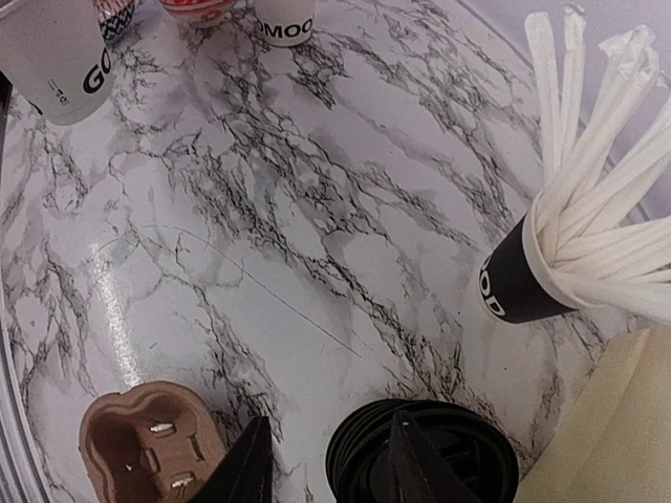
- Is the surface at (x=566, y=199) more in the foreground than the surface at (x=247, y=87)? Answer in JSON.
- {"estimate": true}
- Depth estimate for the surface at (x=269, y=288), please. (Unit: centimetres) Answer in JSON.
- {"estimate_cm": 27.7}
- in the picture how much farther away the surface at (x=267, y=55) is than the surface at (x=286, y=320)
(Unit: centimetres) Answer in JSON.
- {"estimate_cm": 11.2}
